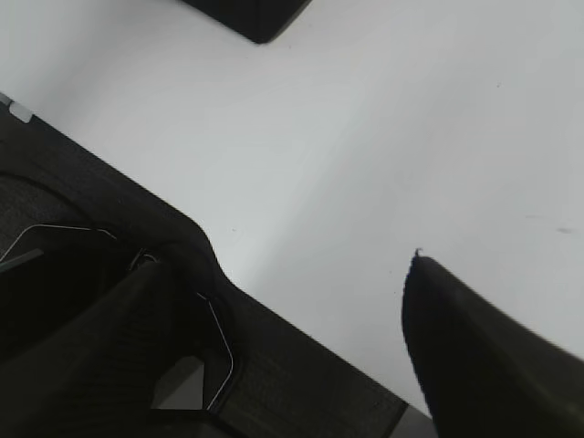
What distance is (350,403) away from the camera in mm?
963

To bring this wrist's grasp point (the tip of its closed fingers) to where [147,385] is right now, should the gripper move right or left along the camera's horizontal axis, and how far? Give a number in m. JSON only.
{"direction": "left", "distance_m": 0.032}

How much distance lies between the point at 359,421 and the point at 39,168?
3.005ft

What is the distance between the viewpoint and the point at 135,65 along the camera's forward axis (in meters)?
0.373

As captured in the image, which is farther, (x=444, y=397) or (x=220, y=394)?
(x=220, y=394)

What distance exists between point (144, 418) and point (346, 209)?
26.8 centimetres

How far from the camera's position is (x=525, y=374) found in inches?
2.72

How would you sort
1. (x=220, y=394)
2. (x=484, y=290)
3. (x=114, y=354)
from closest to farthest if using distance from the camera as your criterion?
(x=114, y=354) < (x=484, y=290) < (x=220, y=394)

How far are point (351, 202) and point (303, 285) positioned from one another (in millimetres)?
76

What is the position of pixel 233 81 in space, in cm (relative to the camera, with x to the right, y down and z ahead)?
(-5.0, -10.0, 37.2)

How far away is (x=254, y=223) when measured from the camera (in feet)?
1.166

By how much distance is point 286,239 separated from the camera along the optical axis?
1.160ft

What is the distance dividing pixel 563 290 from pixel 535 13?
0.230 m

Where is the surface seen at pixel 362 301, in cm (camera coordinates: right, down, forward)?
(5.3, 7.7, 34.7)

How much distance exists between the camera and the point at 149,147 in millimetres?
364

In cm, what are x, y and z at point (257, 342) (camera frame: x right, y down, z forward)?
(-7.9, 30.7, 98.2)

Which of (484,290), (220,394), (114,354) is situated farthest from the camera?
(220,394)

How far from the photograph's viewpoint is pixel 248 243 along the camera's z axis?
0.353m

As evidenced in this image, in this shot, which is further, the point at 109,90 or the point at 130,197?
the point at 130,197

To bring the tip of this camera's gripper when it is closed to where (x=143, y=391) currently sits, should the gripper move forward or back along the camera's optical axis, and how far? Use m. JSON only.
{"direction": "back", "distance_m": 0.021}

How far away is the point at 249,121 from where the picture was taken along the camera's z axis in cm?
36.7

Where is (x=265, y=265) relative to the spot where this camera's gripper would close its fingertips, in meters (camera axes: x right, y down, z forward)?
(-0.021, 0.024, 0.229)

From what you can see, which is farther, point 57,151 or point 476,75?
point 57,151

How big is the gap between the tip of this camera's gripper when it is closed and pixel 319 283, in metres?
0.232

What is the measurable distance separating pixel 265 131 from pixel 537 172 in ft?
0.724

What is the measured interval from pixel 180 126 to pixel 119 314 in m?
0.295

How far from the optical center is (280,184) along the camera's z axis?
0.360 m
